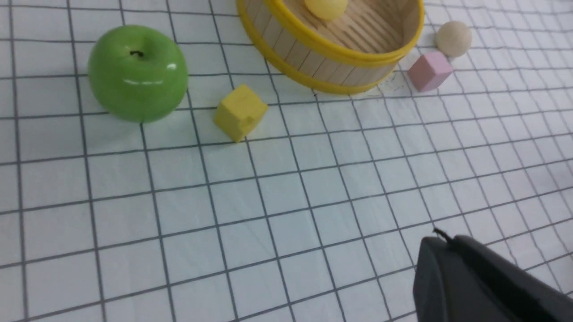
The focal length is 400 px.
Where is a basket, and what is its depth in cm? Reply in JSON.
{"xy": [331, 56], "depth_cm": 42.2}
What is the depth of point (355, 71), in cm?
44.4
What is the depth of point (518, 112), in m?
0.634
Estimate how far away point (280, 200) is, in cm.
40.0
